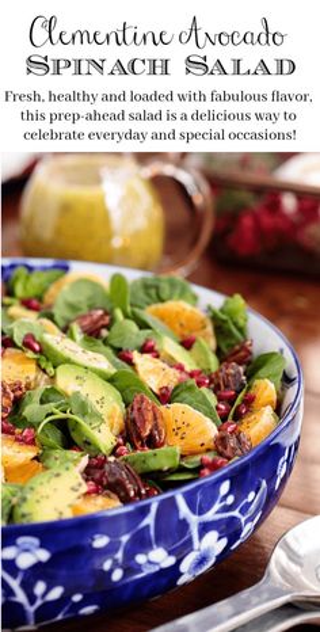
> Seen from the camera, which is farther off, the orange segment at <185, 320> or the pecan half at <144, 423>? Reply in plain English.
That would be the orange segment.
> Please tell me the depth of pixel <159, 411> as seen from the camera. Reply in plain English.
Close to 36.3 in.
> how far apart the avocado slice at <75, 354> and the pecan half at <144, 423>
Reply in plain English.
It comes to 3.4 in.
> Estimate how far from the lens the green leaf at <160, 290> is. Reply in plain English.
42.9 in, roughly.
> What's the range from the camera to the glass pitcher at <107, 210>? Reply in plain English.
Approximately 51.5 in.
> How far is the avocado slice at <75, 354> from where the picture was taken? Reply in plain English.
About 38.2 in.
